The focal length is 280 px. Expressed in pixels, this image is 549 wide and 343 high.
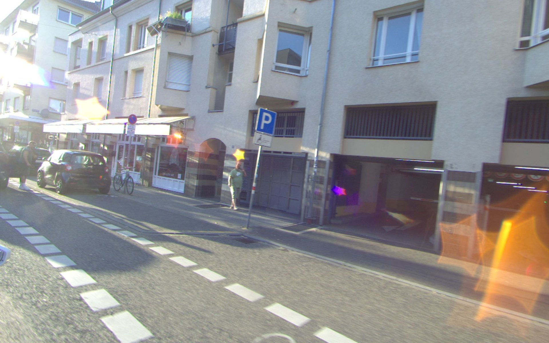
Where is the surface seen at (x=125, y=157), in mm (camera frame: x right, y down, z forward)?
(-9329, -1298, 17498)

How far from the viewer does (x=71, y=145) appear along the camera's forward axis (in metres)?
22.7

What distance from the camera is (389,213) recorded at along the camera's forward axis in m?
15.1

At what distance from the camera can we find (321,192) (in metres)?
9.20

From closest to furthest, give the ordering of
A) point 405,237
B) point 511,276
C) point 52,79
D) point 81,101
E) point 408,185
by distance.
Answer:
point 511,276
point 405,237
point 408,185
point 81,101
point 52,79

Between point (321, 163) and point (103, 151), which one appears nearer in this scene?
point (321, 163)

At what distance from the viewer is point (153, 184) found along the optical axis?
50.6ft

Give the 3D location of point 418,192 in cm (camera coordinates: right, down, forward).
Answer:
(916, 80, 1811)

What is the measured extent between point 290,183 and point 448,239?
601cm

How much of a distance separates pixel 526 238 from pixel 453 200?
6730 mm

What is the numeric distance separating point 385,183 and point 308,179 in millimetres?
7135

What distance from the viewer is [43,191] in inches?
404

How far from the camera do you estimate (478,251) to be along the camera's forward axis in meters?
7.51

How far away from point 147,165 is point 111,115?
5486mm

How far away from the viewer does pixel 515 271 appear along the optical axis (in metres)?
6.20

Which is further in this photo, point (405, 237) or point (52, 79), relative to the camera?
point (52, 79)

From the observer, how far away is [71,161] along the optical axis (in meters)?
10.1

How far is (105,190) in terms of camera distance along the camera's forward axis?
1102 cm

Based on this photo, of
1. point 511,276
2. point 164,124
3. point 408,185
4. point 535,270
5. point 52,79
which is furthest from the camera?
point 52,79

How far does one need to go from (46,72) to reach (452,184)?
37450 millimetres

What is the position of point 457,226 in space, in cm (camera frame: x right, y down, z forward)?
(450, 112, 700)

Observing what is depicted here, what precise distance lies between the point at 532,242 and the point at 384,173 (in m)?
6.76

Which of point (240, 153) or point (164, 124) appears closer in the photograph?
point (240, 153)
